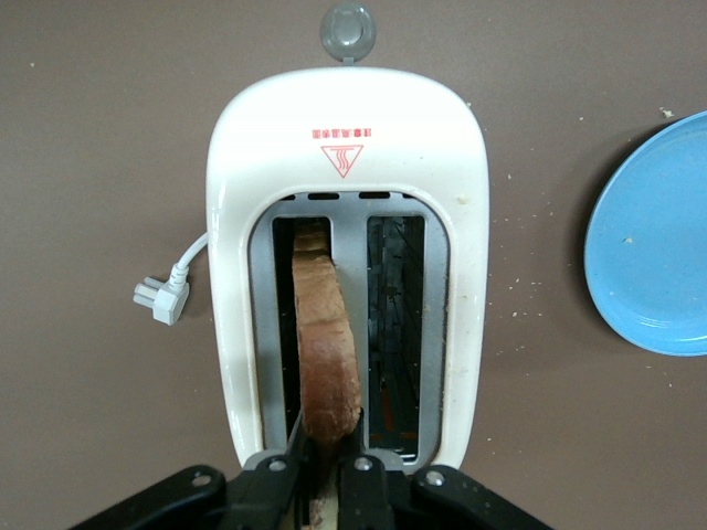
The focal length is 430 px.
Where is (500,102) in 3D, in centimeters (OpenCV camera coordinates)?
(10.9, -12.7, 32.3)

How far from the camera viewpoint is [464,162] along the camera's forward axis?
18.1 cm

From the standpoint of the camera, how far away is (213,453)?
39.7 cm

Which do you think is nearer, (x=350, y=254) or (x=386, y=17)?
(x=350, y=254)

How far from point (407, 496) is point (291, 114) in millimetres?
141

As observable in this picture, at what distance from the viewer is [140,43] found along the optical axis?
30.4cm

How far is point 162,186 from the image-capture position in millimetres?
331

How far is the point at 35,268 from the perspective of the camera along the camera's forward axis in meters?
0.345

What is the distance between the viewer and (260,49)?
1.010ft

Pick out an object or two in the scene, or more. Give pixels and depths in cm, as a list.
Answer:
- slice (326,337): 13.3 cm

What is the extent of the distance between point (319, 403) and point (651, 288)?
34.7cm

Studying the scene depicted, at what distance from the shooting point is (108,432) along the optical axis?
1.271 ft

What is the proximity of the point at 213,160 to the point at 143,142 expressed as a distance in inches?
7.25

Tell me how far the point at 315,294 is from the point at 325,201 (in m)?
0.048

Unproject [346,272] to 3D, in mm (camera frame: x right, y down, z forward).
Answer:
(-5, 1, 194)

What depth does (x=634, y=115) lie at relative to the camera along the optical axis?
12.91 inches

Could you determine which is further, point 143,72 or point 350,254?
point 143,72

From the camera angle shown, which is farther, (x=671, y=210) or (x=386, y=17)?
(x=671, y=210)
